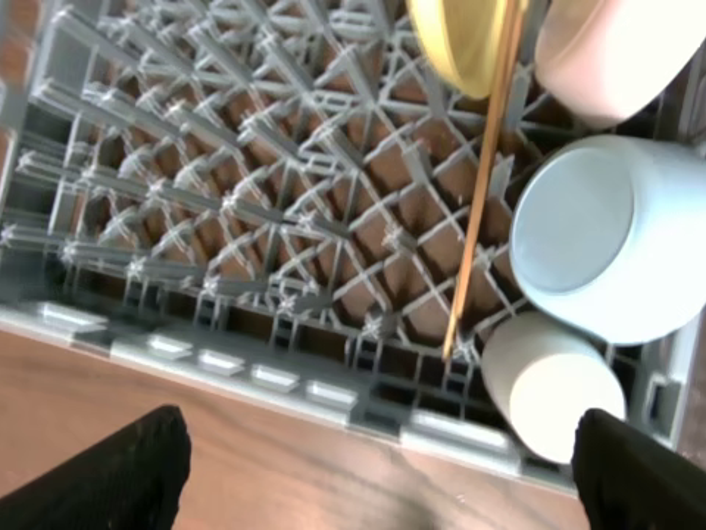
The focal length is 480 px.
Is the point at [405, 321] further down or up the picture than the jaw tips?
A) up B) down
A
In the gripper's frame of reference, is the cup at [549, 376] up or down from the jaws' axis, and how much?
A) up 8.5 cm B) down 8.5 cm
B
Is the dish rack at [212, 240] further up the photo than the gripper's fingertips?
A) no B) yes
B
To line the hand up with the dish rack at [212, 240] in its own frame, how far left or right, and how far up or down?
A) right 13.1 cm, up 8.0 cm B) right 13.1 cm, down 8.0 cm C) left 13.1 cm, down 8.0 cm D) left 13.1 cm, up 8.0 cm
C
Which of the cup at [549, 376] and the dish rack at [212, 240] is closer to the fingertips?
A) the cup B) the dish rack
A
